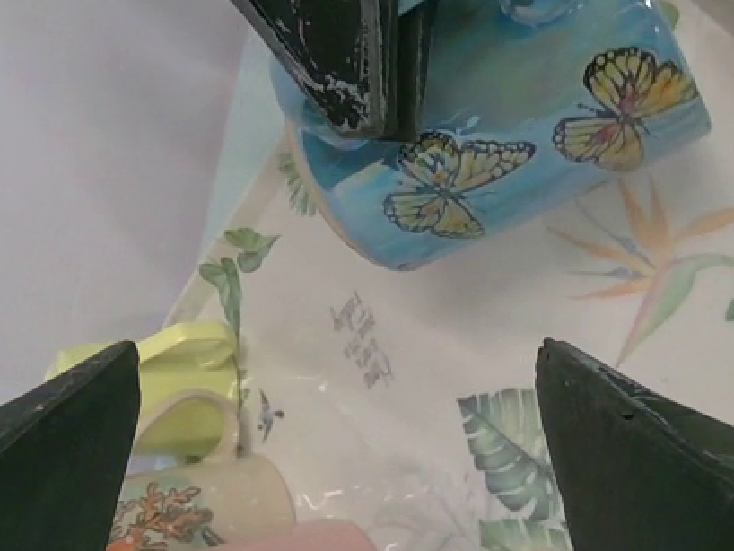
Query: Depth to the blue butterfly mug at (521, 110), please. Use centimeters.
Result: about 20.1 cm
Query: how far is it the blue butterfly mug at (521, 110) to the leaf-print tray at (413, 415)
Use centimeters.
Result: about 19.0 cm
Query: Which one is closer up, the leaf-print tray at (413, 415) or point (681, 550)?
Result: point (681, 550)
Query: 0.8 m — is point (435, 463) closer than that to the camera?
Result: yes
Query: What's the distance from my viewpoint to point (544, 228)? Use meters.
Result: about 0.304 m
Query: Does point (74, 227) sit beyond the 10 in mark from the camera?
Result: yes
